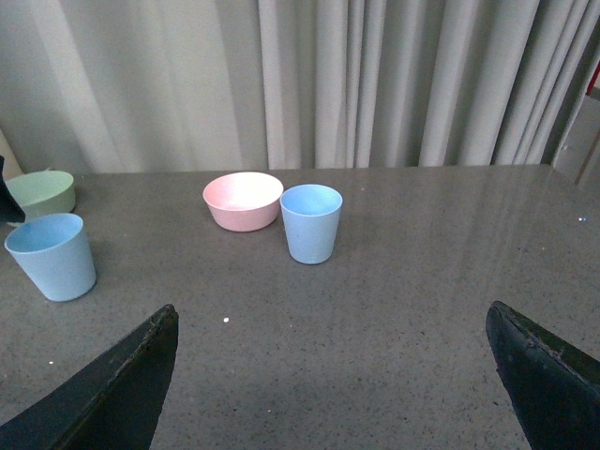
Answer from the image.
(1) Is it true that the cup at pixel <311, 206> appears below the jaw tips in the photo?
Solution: no
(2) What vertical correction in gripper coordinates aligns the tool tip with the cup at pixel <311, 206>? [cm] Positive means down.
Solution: 15.5
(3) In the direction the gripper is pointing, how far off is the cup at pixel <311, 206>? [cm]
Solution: 37.3
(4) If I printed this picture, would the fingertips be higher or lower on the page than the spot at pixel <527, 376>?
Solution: higher
